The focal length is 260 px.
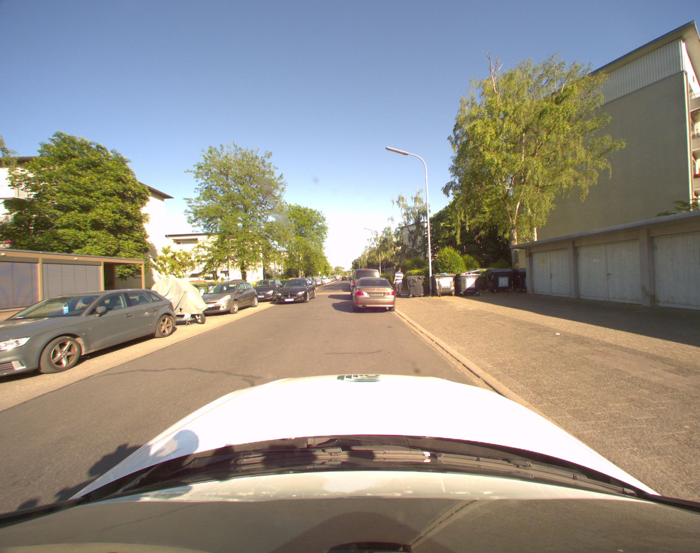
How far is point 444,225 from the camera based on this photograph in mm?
48372

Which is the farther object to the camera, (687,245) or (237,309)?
(237,309)

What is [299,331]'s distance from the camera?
7.24 metres

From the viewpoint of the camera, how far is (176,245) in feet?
214

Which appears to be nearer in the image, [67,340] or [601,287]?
[67,340]

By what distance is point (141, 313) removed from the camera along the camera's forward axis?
6.60 metres

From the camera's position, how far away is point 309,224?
230 ft

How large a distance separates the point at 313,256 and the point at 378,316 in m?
61.4

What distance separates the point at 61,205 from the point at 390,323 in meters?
33.6

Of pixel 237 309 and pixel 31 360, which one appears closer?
pixel 31 360

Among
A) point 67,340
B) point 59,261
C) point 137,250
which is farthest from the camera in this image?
point 137,250

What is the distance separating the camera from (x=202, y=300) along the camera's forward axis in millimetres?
9439

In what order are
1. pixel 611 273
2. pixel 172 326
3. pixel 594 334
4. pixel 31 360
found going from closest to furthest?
1. pixel 31 360
2. pixel 594 334
3. pixel 172 326
4. pixel 611 273

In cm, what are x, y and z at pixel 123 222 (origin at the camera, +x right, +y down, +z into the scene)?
(-1965, -438, 2220)

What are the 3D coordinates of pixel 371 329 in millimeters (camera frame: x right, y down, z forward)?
(465, 1507, 7390)

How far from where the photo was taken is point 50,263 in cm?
1326

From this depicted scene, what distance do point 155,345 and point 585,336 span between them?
381 inches

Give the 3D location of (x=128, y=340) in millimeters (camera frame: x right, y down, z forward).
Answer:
(-5418, 1545, 6262)

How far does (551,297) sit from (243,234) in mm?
27993

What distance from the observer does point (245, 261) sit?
3019 centimetres

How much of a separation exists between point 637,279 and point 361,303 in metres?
9.76

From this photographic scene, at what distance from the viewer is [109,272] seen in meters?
19.1

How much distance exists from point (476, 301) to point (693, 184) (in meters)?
19.0
